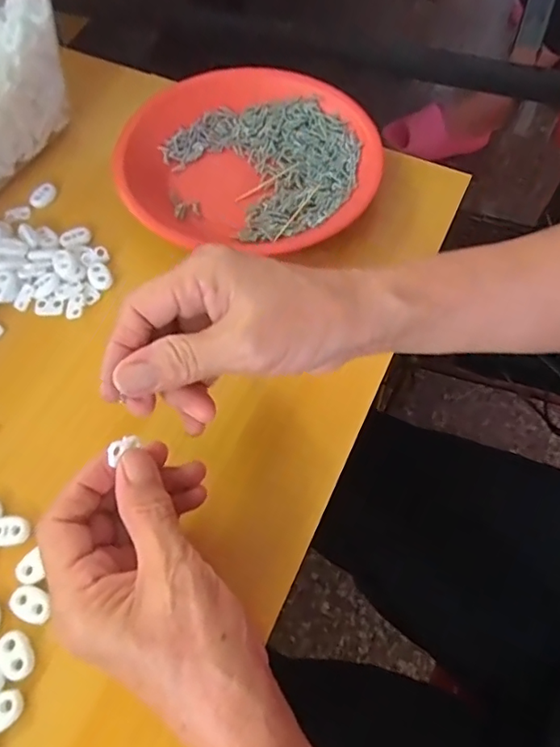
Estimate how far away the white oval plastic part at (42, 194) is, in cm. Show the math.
Opposite edges: (54, 185), (31, 207)
True size ≈ 2.4 cm
Size in pixels = √((54 − 31)² + (207 − 185)²) = 32 px
Focal length ≈ 540 px
Depth = focal length × true size / size in pixels = 540 × 2.4 / 32 = 40.5 cm
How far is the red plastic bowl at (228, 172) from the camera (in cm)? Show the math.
Opposite edges: (111, 161), (383, 161)
True size ≈ 21.2 cm
Size in pixels = 383 − 111 = 272 px
Depth = focal length × true size / size in pixels = 540 × 21.2 / 272 = 42.1 cm
